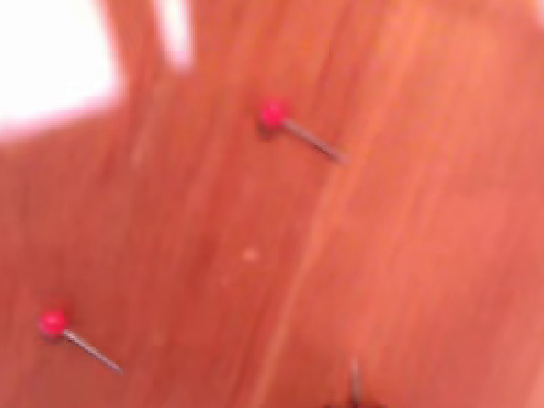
[INFO] the point at <111, 118> observed depth: 11.8 cm
[INFO] the point at <355, 190> observed depth: 12.0 cm
[INFO] the point at <247, 344> observed depth: 12.5 cm
[INFO] the point at <65, 63> observed depth: 11.6 cm
